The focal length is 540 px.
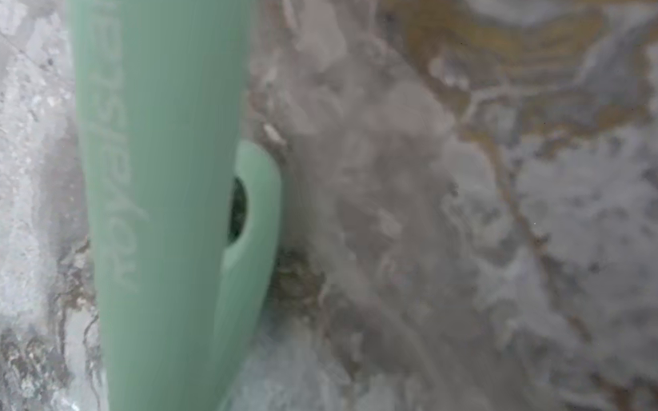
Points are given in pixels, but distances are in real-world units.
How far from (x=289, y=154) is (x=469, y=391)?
0.139 ft

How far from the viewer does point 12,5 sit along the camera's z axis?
125 millimetres

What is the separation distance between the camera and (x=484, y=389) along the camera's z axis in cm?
9.1

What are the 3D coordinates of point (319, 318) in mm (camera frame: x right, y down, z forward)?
(-3, 19, 103)

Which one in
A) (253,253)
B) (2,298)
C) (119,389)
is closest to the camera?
(119,389)

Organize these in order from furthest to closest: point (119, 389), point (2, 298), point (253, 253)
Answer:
point (2, 298)
point (253, 253)
point (119, 389)

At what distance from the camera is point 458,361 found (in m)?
0.092

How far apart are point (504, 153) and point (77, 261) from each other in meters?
0.114

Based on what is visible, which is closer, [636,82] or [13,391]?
[636,82]

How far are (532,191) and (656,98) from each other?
0.016 m

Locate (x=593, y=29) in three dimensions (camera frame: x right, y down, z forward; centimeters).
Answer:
(2.8, -1.9, 7.1)

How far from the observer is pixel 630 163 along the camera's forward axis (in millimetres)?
74

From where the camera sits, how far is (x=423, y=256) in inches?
3.51

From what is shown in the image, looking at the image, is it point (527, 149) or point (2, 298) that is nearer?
point (527, 149)

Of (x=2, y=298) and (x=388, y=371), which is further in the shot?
(x=2, y=298)

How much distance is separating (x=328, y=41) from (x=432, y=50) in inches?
0.61

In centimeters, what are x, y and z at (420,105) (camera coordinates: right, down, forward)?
(1.2, -1.3, 8.2)

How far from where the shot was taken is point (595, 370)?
8.3 cm

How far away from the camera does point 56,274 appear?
150mm

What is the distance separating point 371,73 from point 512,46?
0.018 metres

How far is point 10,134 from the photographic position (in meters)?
0.143

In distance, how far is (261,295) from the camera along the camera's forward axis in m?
0.104
